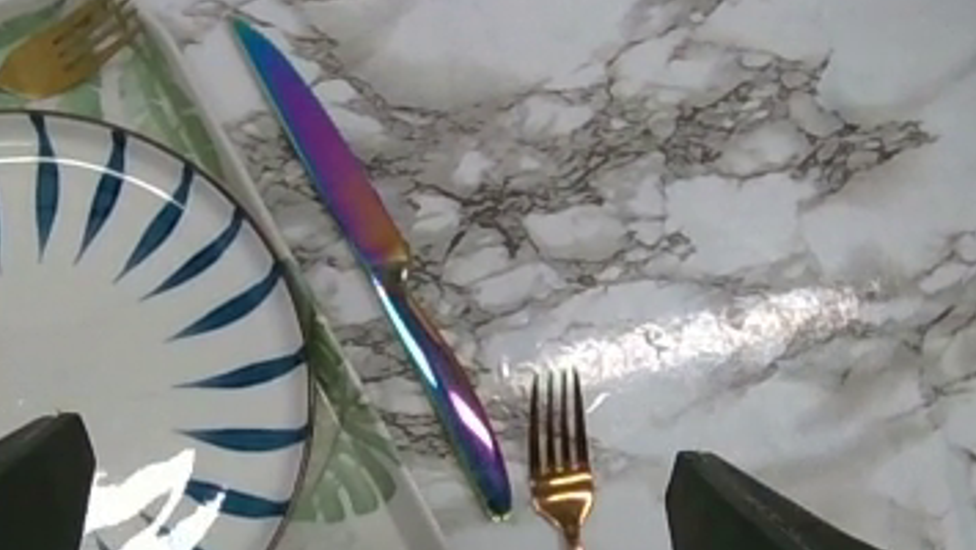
> If something struck the striped plate located at column 4, row 268 on its right as seen in the photo, would the striped plate located at column 4, row 268 move toward the edge or the middle of the frame?
a. the middle
b. the edge
b
> Which side of the image, left or right, is farther from the striped plate located at column 4, row 268?
a. left
b. right
b
